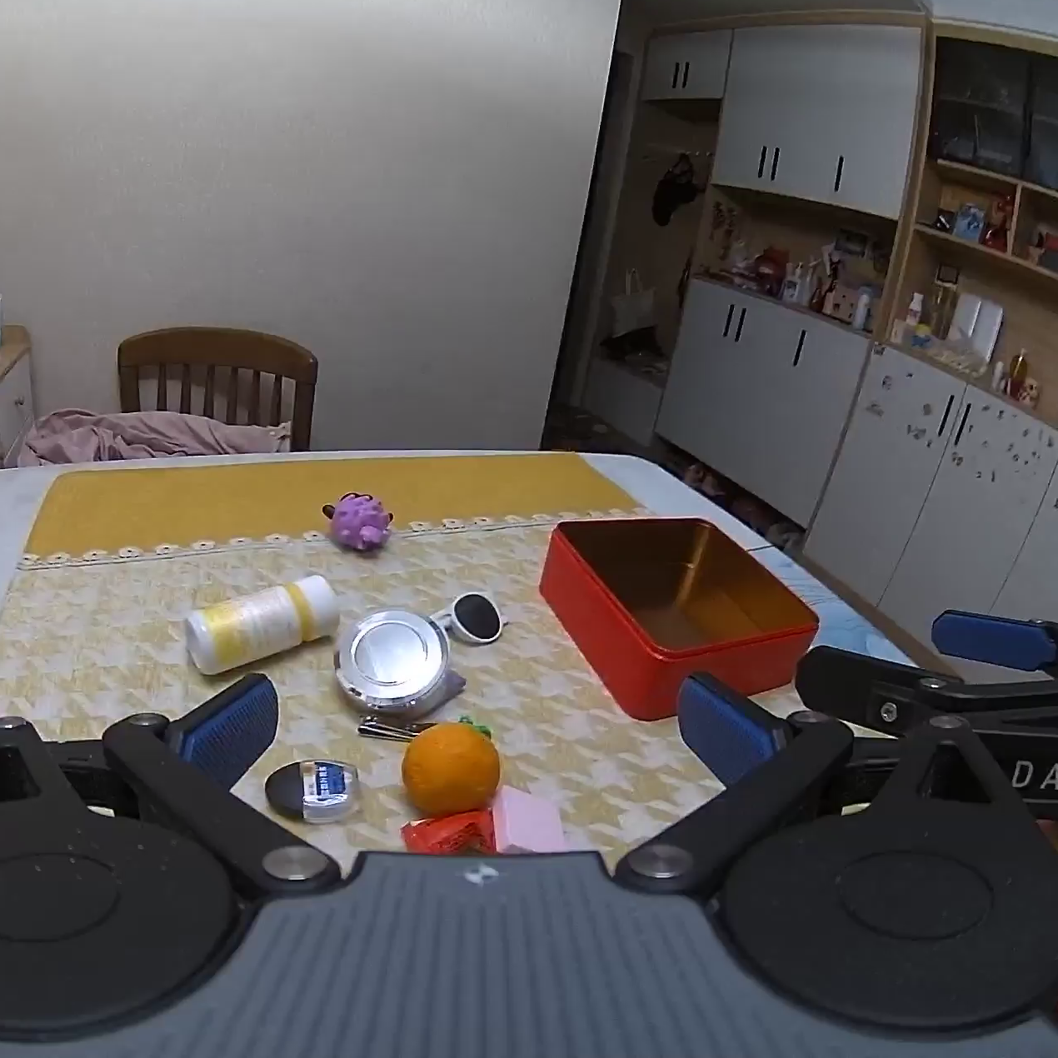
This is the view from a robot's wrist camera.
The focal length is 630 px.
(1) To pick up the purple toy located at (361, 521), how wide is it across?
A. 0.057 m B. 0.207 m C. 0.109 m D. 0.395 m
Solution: A
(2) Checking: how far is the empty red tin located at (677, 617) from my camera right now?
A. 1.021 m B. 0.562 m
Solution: B
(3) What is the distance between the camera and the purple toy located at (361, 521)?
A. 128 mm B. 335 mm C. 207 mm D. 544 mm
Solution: D
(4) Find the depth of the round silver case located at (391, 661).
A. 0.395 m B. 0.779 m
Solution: A
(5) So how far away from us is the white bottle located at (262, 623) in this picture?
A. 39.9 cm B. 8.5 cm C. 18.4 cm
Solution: A
